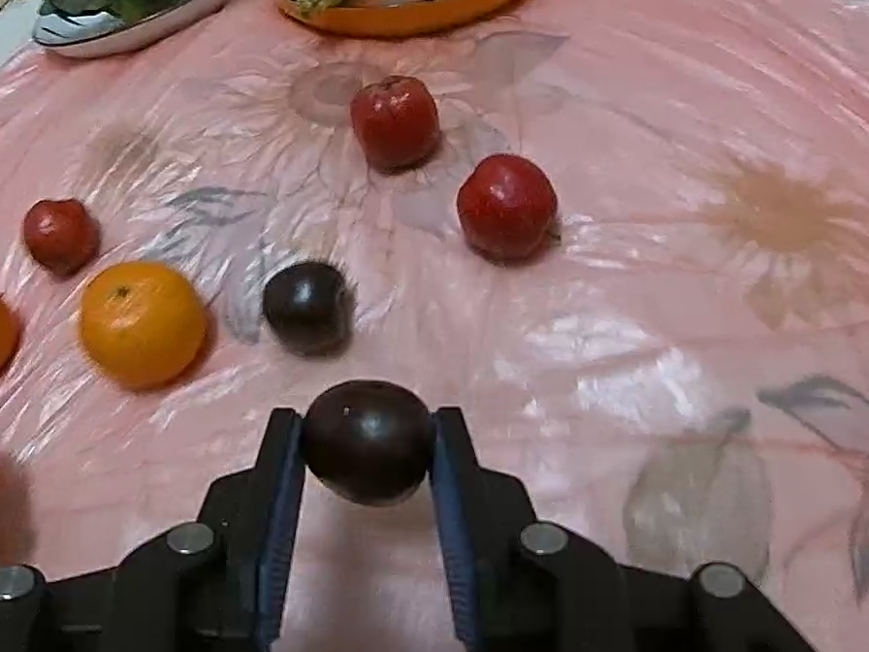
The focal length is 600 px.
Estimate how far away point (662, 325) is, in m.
0.167
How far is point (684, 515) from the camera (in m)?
0.131
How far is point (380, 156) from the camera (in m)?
0.227
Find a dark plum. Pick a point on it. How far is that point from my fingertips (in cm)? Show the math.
Where the fingertips would meet: pixel (368, 435), depth ≈ 12.9 cm
Dark plum: pixel (368, 442), depth ≈ 10.9 cm
Ahead = object depth - fingertip depth = 10.9 - 12.9 = -2.0 cm
Right of the fingertips ≈ 0.0 cm
Down from the fingertips ≈ -0.4 cm
Straight-line distance = √(ahead² + right² + down²) = √((-2.0)² + 0.0² + (-0.4)²) = 2.0 cm
